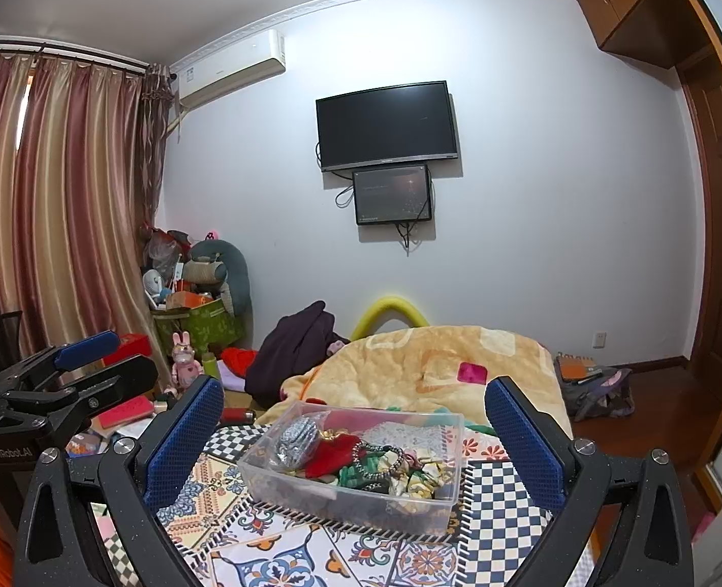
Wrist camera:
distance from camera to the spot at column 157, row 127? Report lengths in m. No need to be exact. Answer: about 1.7 m
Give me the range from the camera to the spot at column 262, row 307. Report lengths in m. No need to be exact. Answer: about 2.0 m
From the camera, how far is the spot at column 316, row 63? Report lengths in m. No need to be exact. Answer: about 1.5 m
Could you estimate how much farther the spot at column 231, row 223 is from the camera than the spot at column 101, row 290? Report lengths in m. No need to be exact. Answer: about 0.5 m
